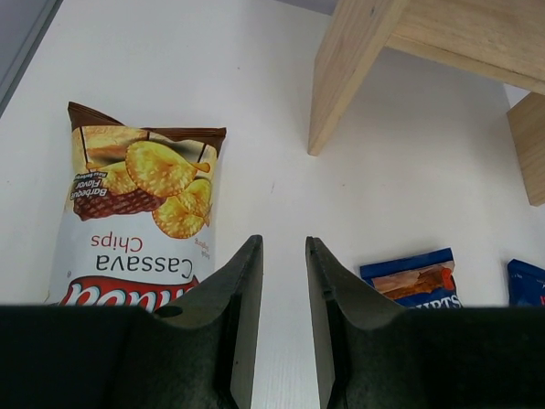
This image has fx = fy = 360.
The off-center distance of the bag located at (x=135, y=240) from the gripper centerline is 14.0 cm to the left.
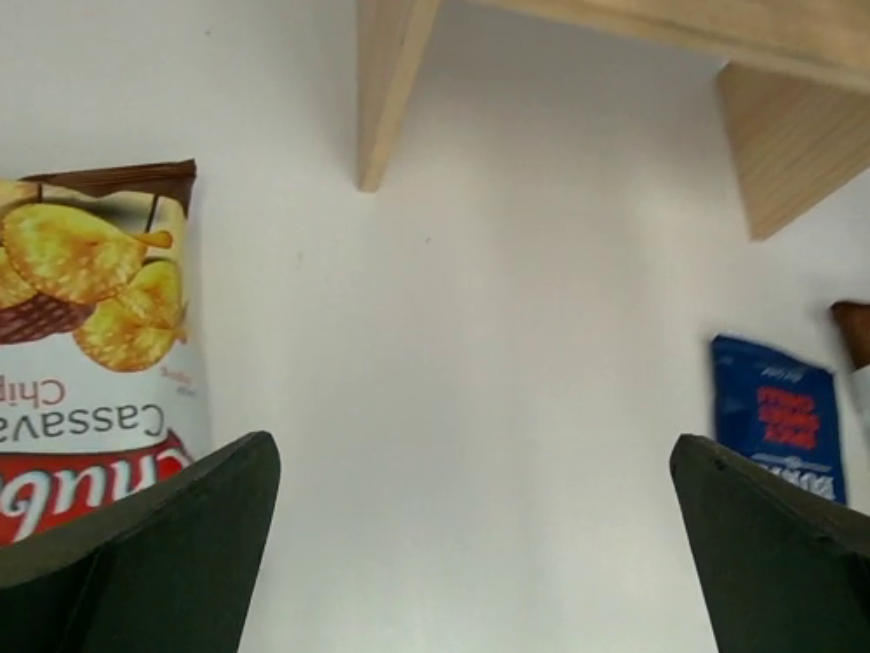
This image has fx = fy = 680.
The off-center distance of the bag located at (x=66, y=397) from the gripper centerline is 22.2 cm to the left.
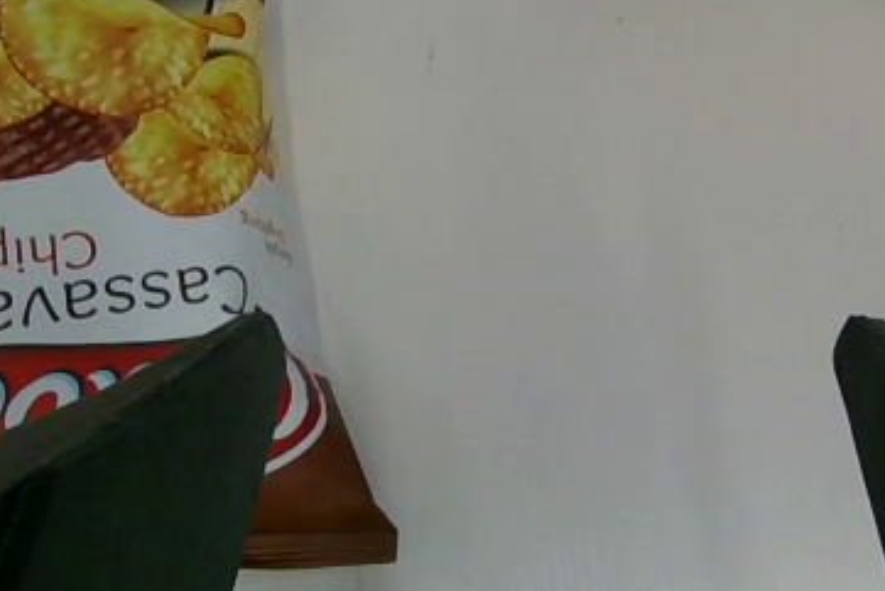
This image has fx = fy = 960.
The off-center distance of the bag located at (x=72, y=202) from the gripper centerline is 17.0 cm to the left.
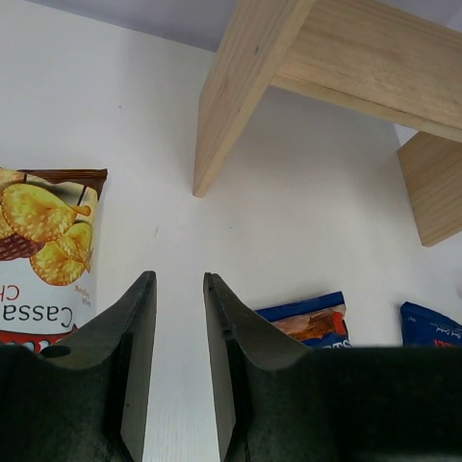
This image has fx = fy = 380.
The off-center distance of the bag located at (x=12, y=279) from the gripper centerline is 15.2 cm to the left.
